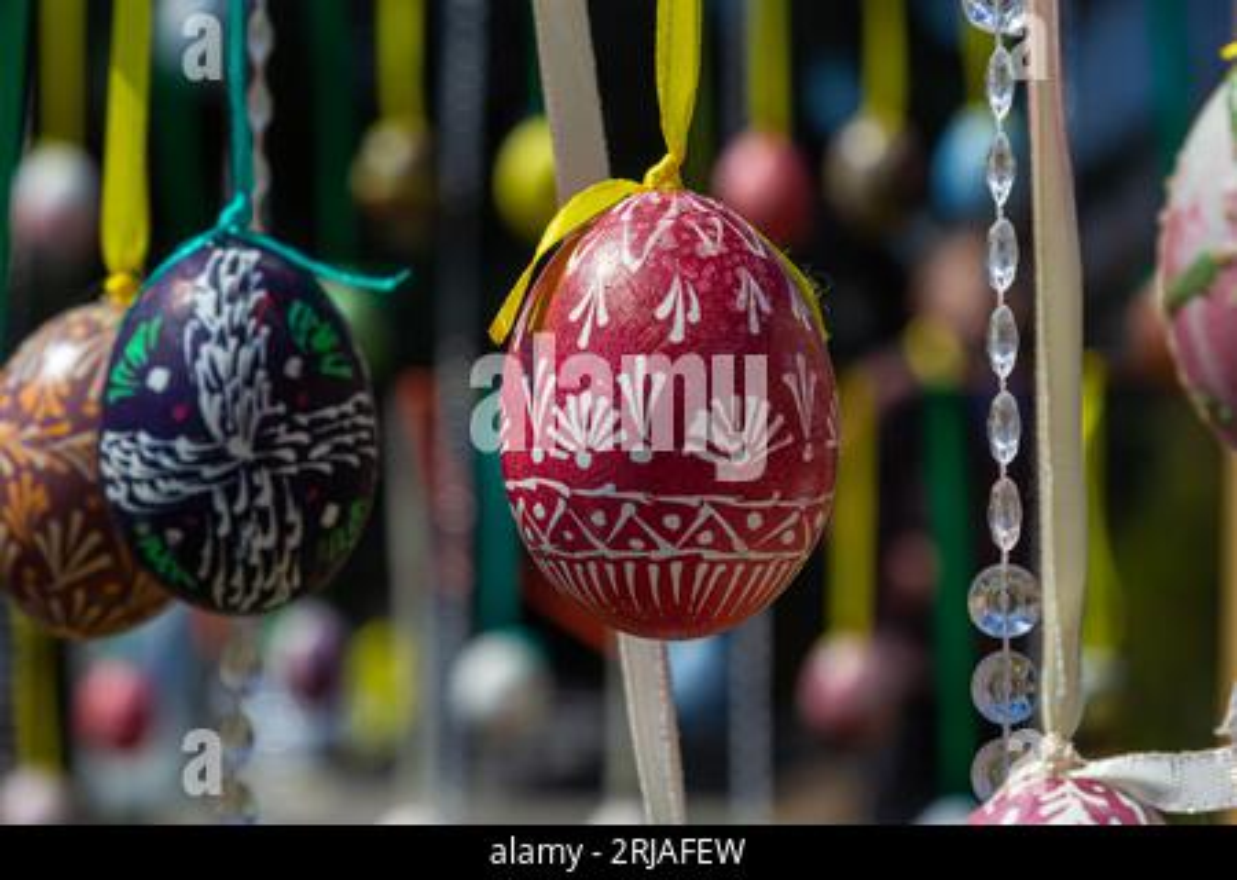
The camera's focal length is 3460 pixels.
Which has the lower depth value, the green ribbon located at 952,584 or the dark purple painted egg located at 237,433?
Between the green ribbon located at 952,584 and the dark purple painted egg located at 237,433, the one that comes first in depth is the dark purple painted egg.
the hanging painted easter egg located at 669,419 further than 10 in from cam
yes
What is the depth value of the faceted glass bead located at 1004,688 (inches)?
Along the camera's viewing axis, the faceted glass bead located at 1004,688 is 18.9 in out.
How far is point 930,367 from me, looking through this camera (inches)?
The depth of point 930,367 is 32.5 in.
